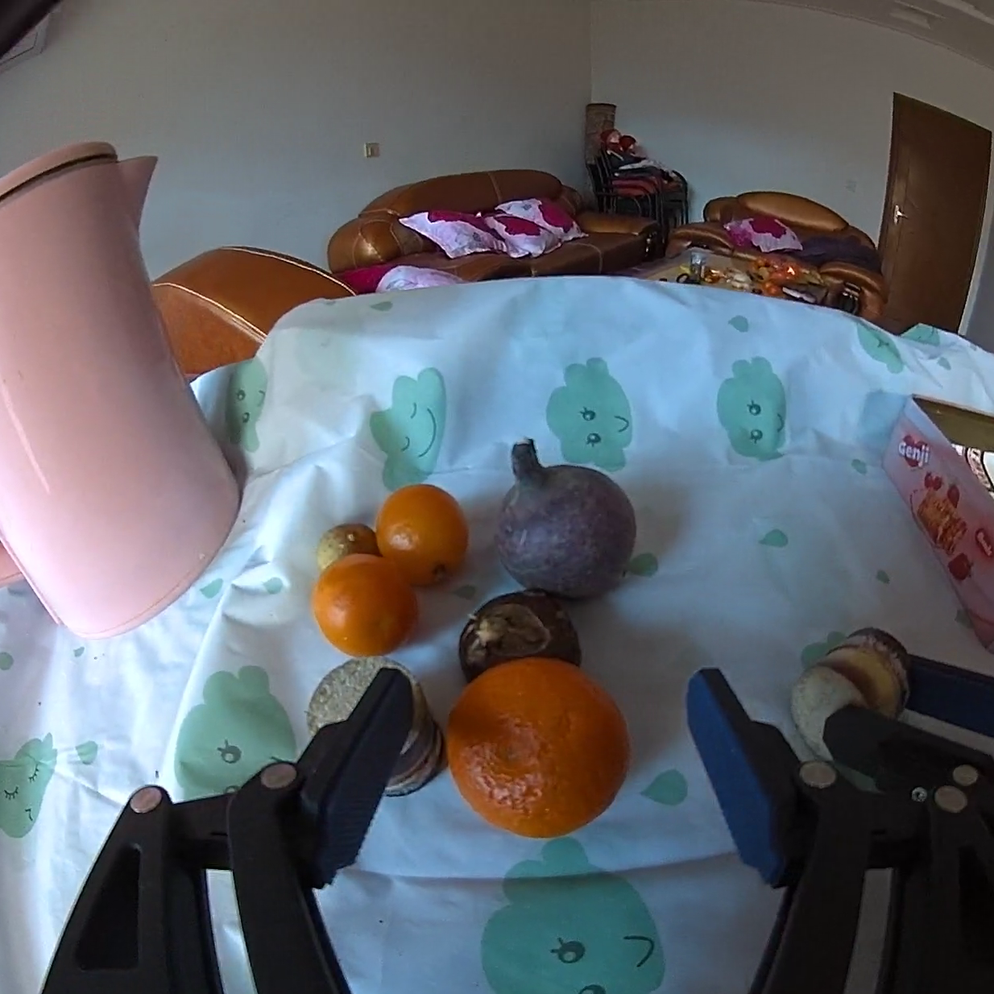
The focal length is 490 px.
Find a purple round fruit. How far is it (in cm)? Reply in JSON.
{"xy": [565, 530], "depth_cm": 15.6}
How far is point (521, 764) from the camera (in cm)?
10.3
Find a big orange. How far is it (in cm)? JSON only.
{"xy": [540, 743], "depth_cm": 10.4}
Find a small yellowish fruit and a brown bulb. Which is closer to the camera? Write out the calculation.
Small yellowish fruit: at (348, 544), depth: about 17.5 cm
Brown bulb: at (519, 631), depth: about 14.7 cm
Comparison: 14.7 < 17.5
Closer to the camera: brown bulb
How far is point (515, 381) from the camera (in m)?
0.250
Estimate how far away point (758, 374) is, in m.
0.249
